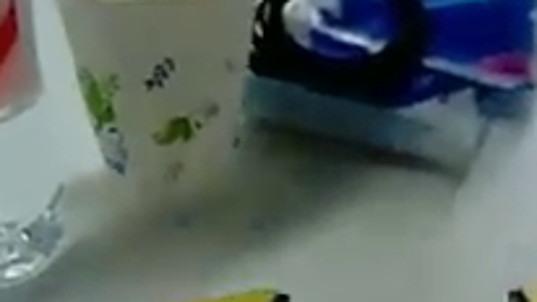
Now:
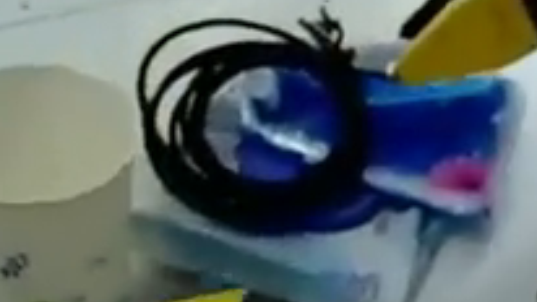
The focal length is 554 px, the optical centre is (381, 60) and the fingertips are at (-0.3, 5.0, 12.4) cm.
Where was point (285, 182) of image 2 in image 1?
[357, 61]
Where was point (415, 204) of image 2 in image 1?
[470, 83]
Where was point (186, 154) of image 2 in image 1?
[270, 42]
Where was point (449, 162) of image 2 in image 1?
[494, 55]
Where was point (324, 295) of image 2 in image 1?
[401, 135]
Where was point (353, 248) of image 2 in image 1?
[421, 109]
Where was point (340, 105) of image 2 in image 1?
[396, 7]
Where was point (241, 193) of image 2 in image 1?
[321, 68]
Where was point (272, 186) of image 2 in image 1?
[347, 62]
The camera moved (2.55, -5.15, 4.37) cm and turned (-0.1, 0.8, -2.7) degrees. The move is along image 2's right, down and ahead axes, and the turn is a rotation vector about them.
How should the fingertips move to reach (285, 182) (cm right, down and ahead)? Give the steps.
Match in image 1: (357, 61)
Lens distortion: small
Without the rotation = (357, 61) rotated by (0.1, -0.8, 2.7) degrees = (349, 59)
Disparity in y = 59 − 182 = -123 px
Pixels from centre = 59 − 60 = -1 px
Depth = (focal length × move down − pixels from centre × move ahead) ÷ disparity = (554 × (-5.15) − (-1) × 4.37) ÷ (-123) = (-2853.1 − (-4.37)) ÷ (-123) = -2848.73 ÷ (-123) = 23.2 cm
Right of the camera ≈ -4.1 cm
Down from the camera ≈ 5.3 cm
From the fingertips = (right, down, depth) − fingertips = (-4.1, 5.3, 23.2) − (-0.3, 5.0, 12.4) = (-3.8, 0.3, 10.8) cm
Would closing now pinch that exact spot? no
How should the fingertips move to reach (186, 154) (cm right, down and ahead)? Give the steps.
Match in image 1: (270, 42)
Lens distortion: significant, but it mostly cancels in the depth
Without the rotation = (270, 42) rotated by (0.1, -0.8, 2.7) degrees = (263, 36)
Disparity in y = 36 − 154 = -118 px
Pixels from centre = 36 − 60 = -24 px
Depth = (focal length × move down − pixels from centre × move ahead) ÷ disparity = (554 × (-5.15) − (-24) × 4.37) ÷ (-118) = (-2853.1 − (-104.88)) ÷ (-118) = -2748.22 ÷ (-118) = 23.3 cm
Right of the camera ≈ -8.7 cm
Down from the camera ≈ 4.2 cm
From the fingertips = (right, down, depth) − fingertips = (-8.7, 4.2, 23.3) − (-0.3, 5.0, 12.4) = (-8.4, -0.8, 10.9) cm
Would closing now pinch that exact spot? no
